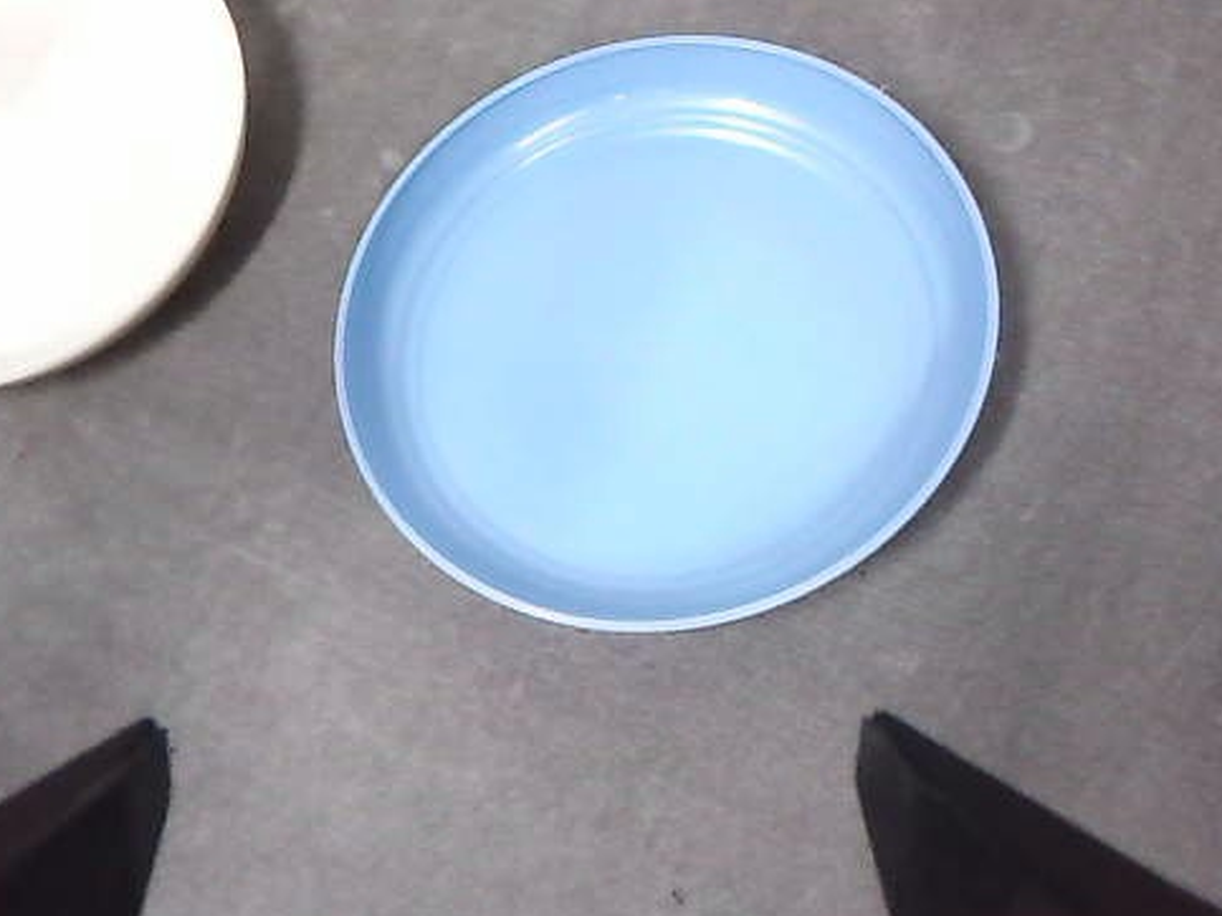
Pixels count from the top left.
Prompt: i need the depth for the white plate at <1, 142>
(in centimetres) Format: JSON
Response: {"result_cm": 45.0}

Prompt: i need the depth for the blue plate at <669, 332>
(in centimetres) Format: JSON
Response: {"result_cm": 37.0}

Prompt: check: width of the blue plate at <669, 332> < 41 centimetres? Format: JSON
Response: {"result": true}

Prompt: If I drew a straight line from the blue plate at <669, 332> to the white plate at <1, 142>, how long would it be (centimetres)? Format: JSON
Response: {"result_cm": 27.7}

